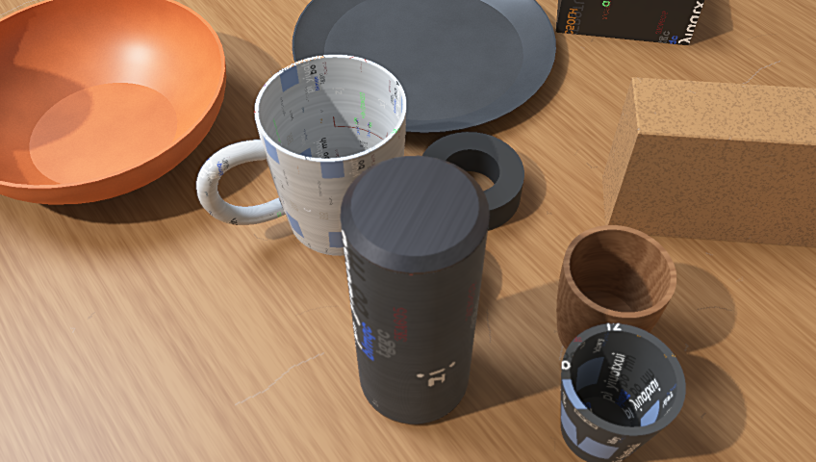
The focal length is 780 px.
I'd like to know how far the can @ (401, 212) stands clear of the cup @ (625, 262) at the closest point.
About 4.4 cm.

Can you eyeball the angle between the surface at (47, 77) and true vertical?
About 54°.

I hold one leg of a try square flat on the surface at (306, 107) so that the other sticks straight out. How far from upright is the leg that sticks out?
About 87°.

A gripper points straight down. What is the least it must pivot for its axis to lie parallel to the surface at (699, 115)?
About 90°.

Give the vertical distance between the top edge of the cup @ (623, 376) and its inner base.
About 5.1 cm.

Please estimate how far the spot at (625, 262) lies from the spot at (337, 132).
About 17.2 cm.

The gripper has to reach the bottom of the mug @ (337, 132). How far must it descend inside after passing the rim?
About 7.9 cm.

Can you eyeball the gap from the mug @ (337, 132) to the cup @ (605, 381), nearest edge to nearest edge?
About 12.0 cm.

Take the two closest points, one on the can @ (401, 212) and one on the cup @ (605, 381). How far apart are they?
About 3.8 cm.

